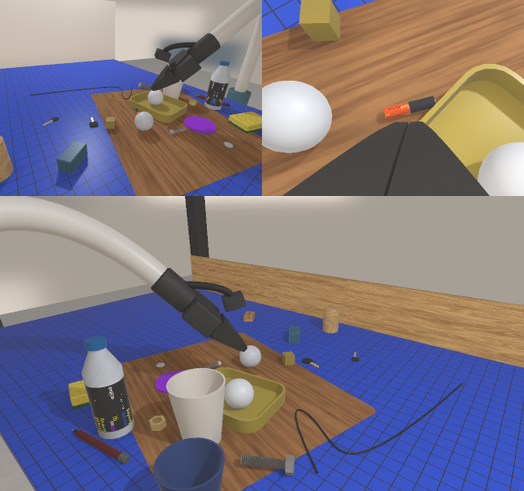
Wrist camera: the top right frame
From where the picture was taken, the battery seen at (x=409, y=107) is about 7.0 inches away.
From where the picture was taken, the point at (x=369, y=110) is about 7.6 inches away.
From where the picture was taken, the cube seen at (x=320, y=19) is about 7.8 inches away.
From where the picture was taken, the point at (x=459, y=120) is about 6.9 inches away.
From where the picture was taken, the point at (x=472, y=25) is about 8.3 inches away.
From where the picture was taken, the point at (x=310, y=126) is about 6.0 inches away.
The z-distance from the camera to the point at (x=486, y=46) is 7.9 inches.
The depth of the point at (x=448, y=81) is 7.6 inches.
